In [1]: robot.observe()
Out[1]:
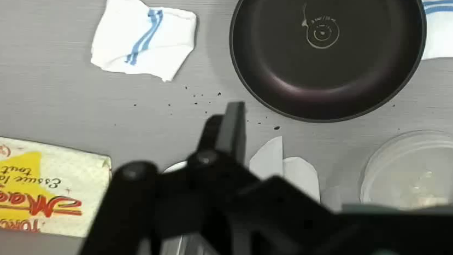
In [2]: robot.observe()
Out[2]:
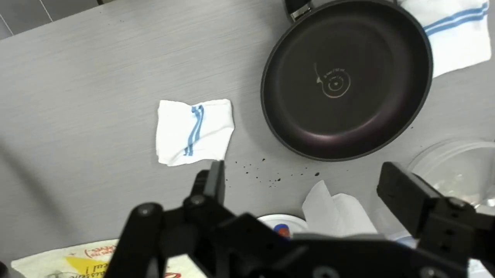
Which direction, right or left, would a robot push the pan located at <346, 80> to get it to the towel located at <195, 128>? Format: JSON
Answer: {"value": "left"}
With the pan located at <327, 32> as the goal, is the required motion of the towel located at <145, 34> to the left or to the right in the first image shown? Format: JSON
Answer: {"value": "right"}
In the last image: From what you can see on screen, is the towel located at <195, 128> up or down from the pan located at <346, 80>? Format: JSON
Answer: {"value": "down"}
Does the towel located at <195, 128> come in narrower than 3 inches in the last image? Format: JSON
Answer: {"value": false}
